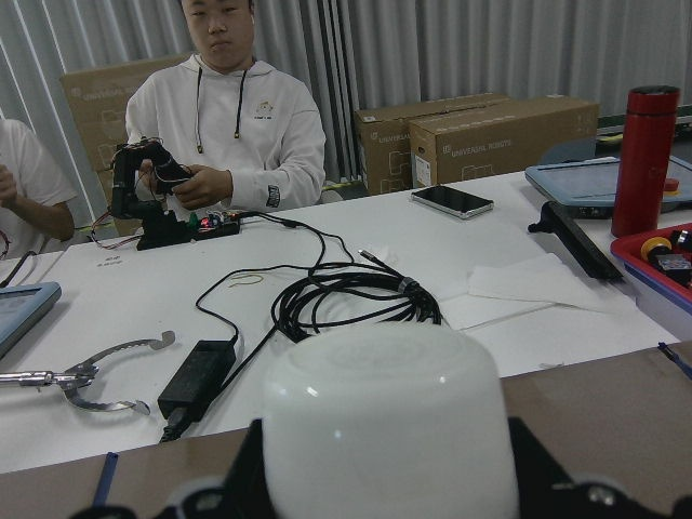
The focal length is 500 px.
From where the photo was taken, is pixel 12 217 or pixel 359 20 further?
pixel 359 20

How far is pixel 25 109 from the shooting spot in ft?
9.414

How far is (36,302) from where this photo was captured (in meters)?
0.760

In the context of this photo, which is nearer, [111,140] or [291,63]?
[111,140]

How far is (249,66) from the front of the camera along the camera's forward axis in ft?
4.535

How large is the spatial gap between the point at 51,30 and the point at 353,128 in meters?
1.767

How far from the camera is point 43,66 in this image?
9.169ft

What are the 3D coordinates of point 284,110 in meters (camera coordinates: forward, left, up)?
(1.404, 0.177, 0.415)

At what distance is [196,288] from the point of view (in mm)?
813

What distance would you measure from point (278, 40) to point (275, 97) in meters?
1.741

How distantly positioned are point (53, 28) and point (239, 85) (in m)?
2.043

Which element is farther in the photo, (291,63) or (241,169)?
(291,63)

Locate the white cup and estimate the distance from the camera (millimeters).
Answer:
(389, 433), 103 millimeters

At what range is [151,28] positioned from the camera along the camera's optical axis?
2804mm

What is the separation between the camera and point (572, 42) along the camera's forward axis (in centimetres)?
319.7

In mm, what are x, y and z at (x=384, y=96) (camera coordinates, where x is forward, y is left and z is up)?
(3170, -227, 1026)

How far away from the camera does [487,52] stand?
313.9 cm

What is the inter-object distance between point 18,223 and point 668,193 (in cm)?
140.8
